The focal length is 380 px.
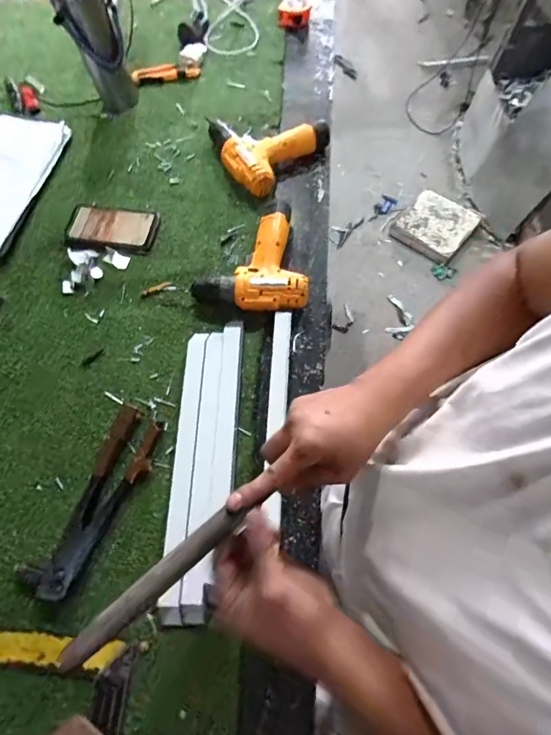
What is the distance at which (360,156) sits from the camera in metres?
1.943

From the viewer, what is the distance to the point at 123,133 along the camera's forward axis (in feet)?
2.511

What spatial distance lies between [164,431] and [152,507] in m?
0.106

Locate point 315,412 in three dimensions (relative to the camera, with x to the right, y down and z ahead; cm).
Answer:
(3.4, 3.7, 31.5)

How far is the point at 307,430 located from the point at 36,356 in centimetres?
51.8

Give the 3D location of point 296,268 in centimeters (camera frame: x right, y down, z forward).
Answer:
(3.6, -17.3, 65.5)

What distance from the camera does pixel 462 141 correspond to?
6.173 ft

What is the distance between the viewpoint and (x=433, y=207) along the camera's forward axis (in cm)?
165.7

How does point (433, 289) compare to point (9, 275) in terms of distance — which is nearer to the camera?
point (9, 275)

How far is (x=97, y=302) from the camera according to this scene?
63.5 centimetres

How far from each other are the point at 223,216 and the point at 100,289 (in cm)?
25.1

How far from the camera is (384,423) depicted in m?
0.323

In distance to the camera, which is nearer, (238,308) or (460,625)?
(460,625)

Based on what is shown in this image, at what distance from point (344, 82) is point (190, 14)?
141.7 centimetres

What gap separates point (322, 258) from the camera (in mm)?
666

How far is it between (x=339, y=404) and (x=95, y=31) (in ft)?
2.599

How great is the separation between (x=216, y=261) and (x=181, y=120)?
0.368 m

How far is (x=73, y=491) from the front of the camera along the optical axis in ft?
1.727

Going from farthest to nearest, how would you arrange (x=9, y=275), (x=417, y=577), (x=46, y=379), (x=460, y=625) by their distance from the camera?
(x=9, y=275), (x=46, y=379), (x=417, y=577), (x=460, y=625)

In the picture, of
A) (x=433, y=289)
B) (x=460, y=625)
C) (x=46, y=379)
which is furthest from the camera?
(x=433, y=289)

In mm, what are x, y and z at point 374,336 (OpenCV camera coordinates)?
(410, -128, 1556)

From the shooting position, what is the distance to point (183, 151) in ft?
2.387

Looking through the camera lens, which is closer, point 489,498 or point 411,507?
point 489,498
